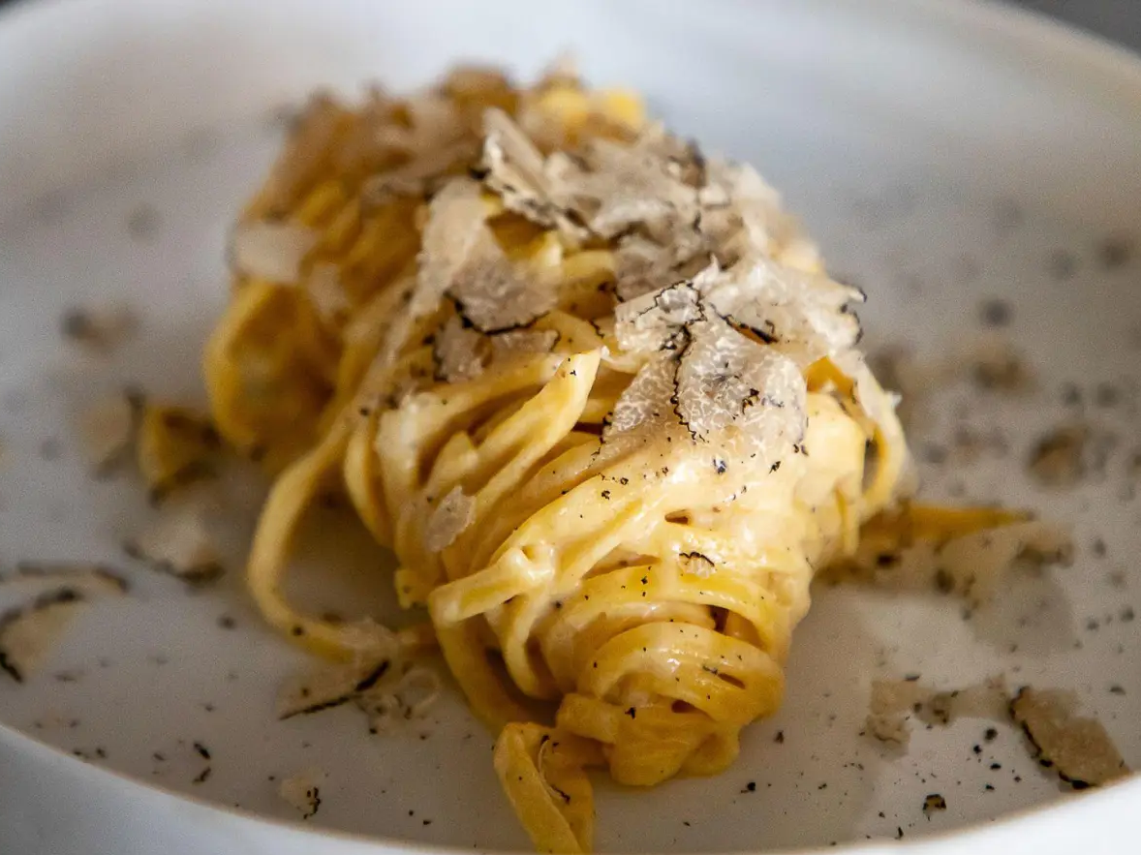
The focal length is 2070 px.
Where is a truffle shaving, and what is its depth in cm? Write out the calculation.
Location: (477, 267)
Edges: (429, 208), (528, 324)
Span in the image = sqrt((528 - 429)**2 + (324 - 208)**2) = 153 px
Actual span ~ 2.0 cm
Distance from the camera = focal length * actual span / span in the image = 2070 * 2.0 / 153 = 27.1 cm
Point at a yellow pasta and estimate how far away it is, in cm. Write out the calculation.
Location: (558, 417)
Edges: (334, 101), (762, 716)
Span in the image = sqrt((762 - 334)**2 + (716 - 101)**2) = 749 px
Actual span ~ 9.8 cm
Distance from the camera = focal length * actual span / span in the image = 2070 * 9.8 / 749 = 27.1 cm
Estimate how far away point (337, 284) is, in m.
0.298
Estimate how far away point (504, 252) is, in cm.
28.2
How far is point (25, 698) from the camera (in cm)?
27.0
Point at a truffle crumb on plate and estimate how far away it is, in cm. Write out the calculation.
Location: (1066, 739)
Edges: (1016, 693), (1116, 778)
Span in the image = sqrt((1116 - 1016)**2 + (778 - 693)**2) = 131 px
Actual span ~ 1.7 cm
Distance from the camera = focal length * actual span / span in the image = 2070 * 1.7 / 131 = 26.9 cm
